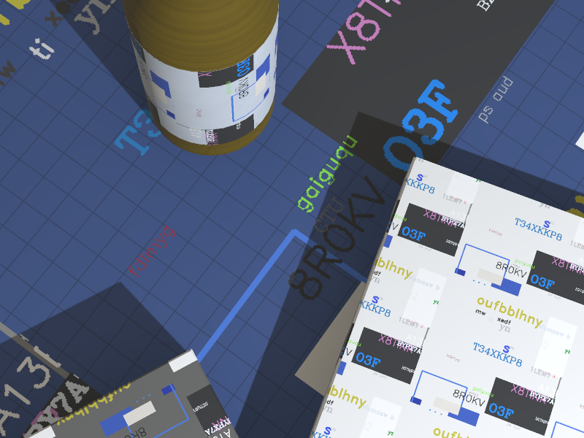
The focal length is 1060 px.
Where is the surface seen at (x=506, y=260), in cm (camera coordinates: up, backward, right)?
(-1.8, -46.3, 9.4)

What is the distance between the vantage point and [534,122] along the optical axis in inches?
20.25

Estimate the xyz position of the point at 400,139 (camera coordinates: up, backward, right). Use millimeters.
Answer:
(39, -510, 52)

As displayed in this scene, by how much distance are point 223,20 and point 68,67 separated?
152 mm

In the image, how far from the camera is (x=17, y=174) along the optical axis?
49.8 cm

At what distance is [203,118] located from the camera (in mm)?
458

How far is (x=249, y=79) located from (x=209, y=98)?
1.8cm

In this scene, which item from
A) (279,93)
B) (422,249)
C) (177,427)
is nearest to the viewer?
(177,427)

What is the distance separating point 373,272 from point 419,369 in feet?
0.152

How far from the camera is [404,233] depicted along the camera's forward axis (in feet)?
1.525

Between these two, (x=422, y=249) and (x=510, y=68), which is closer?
(x=422, y=249)

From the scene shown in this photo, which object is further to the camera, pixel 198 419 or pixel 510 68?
pixel 510 68

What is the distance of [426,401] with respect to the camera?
0.445 metres

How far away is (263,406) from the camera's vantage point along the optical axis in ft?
1.549

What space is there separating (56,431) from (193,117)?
14.3cm

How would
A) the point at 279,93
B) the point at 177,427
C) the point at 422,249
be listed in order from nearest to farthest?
1. the point at 177,427
2. the point at 422,249
3. the point at 279,93

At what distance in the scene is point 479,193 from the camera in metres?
0.471

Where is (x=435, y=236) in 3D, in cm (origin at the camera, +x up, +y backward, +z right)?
(-0.8, -46.5, 6.3)

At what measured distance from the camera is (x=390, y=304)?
45.6 cm

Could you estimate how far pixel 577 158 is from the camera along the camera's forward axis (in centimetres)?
51.0

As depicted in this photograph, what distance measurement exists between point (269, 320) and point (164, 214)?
0.070 metres

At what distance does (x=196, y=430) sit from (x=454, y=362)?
11.3 cm
